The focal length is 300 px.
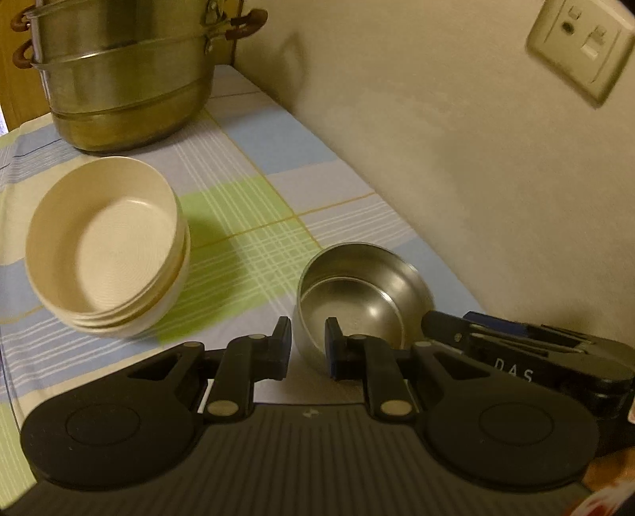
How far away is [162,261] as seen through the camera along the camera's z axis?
15.5 cm

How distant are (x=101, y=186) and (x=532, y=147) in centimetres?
36.3

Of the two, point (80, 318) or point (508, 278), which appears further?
point (508, 278)

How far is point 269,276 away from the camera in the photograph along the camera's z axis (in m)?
0.264

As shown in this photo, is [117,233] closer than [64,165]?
Yes

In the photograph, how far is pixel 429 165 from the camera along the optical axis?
30.6 centimetres

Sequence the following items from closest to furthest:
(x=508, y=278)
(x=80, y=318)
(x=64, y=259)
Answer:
(x=80, y=318) < (x=64, y=259) < (x=508, y=278)

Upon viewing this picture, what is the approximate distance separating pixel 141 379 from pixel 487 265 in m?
0.328

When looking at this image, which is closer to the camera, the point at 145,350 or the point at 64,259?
the point at 64,259

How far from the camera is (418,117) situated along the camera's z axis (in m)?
0.290

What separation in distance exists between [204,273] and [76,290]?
0.115 m

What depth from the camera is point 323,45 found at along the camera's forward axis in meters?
0.347

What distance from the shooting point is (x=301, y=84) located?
1.369 ft

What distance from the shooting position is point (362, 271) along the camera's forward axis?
262 millimetres

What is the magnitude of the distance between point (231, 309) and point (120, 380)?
17.7 cm

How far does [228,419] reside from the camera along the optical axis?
5.6 centimetres

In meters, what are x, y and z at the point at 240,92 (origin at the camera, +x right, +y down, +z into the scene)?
(-0.125, -0.284, 0.462)

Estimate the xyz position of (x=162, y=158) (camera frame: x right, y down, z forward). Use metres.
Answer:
(-0.186, -0.117, 0.326)

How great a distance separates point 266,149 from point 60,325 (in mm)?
318

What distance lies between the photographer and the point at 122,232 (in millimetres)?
203

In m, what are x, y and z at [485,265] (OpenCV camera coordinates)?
(0.194, 0.015, 0.289)

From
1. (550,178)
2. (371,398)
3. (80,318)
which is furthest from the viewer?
(550,178)

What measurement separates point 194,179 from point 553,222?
1.246 feet
